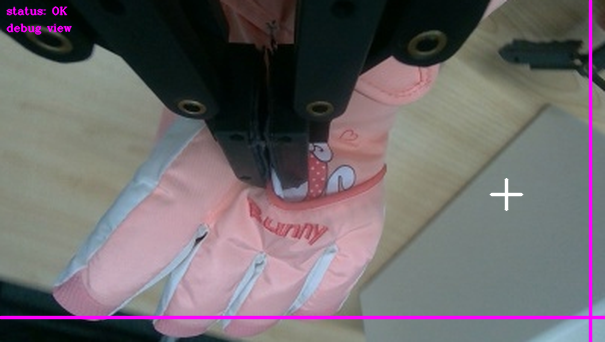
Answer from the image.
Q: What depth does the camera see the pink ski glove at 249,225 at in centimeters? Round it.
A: 13
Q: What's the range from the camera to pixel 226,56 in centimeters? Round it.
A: 8
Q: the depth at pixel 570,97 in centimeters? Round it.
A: 26
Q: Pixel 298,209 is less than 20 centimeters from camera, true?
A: yep
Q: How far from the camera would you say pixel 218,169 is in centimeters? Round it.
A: 12
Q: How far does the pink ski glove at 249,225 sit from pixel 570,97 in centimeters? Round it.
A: 28
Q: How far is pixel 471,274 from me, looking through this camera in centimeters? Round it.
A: 26
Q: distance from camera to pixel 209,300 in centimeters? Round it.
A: 15
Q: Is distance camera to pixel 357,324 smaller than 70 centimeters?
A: yep
